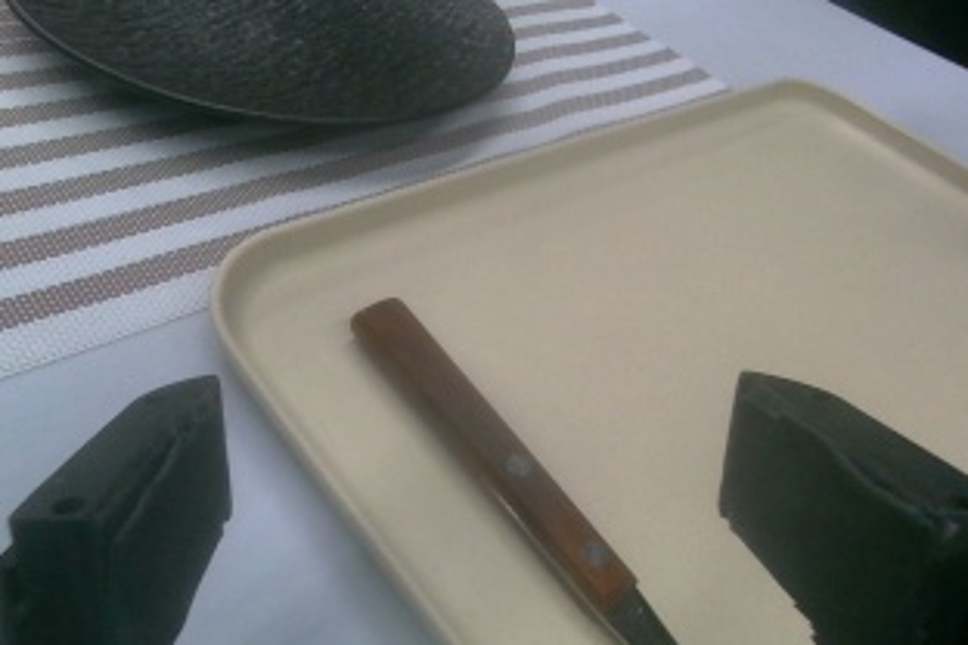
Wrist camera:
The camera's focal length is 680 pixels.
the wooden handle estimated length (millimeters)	98
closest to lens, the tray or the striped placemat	striped placemat
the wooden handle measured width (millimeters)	13
